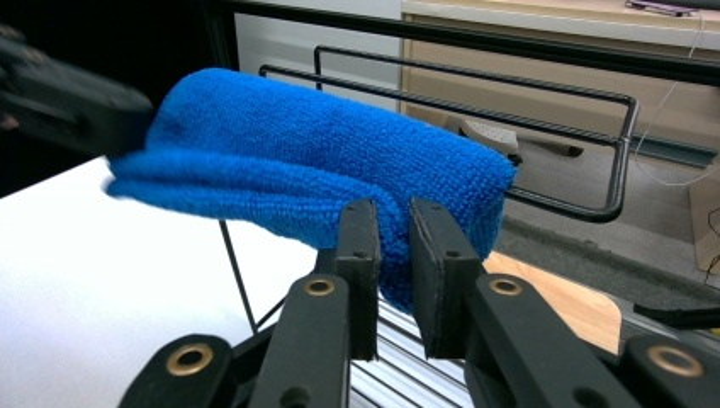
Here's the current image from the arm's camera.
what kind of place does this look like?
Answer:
indoors, like a lab or office
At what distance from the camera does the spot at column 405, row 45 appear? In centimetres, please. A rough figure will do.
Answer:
141 cm
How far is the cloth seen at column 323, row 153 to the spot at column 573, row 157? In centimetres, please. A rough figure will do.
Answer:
201 cm
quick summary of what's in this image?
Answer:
A black gripper is pinching a folded blue towel near a black wire rack, with a white surface on the left and another dark gripper arm at the upper left.
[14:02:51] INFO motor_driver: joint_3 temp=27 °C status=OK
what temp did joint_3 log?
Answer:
27 °C
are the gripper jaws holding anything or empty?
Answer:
holding something
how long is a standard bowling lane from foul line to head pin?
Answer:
60 feet, about 18.3 m
